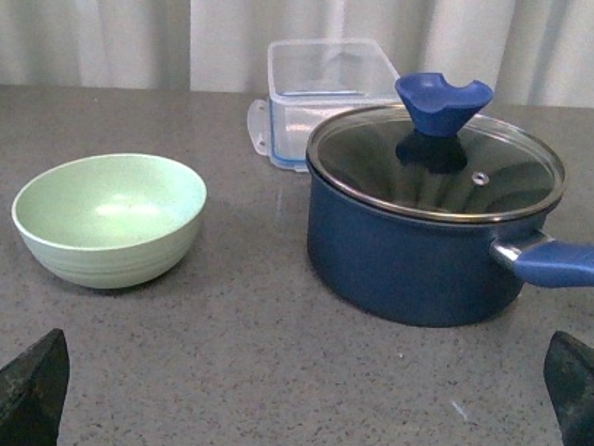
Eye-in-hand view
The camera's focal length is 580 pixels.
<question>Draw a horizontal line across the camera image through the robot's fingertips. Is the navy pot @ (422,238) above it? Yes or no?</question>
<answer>Yes</answer>
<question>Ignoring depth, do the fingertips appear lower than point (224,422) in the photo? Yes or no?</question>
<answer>No</answer>
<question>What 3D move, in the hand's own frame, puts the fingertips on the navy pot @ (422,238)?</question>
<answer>9.4 cm to the right, 11.3 cm down, 21.4 cm forward</answer>
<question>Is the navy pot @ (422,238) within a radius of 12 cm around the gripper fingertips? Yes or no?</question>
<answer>No</answer>
